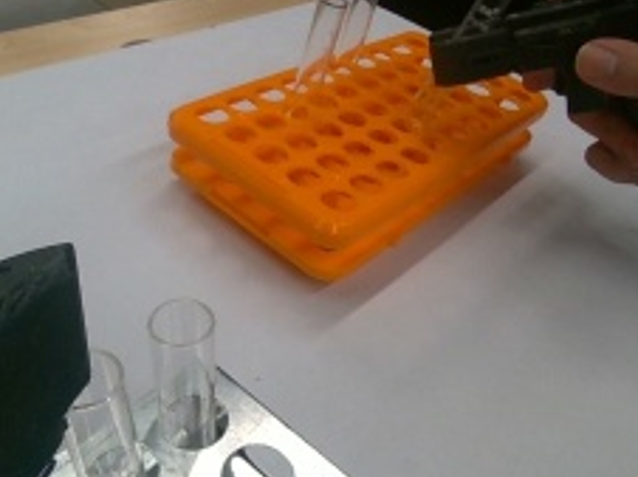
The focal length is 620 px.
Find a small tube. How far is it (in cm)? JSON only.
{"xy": [331, 1], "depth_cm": 30.1}
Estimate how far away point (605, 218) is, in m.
0.414
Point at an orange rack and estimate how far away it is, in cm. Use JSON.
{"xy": [328, 162], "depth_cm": 32.2}
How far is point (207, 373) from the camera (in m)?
0.147
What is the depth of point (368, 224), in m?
0.292
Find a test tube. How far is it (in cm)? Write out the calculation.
Position in the image: (179, 325)
Opposite edges: (155, 375), (214, 372)
Span in the image = √((214 − 155)² + (375 − 372)²) = 59 px
True span ≈ 1.4 cm
Distance = focal length × true span ÷ span in the image = 620 × 1.4 ÷ 59 = 14.7 cm
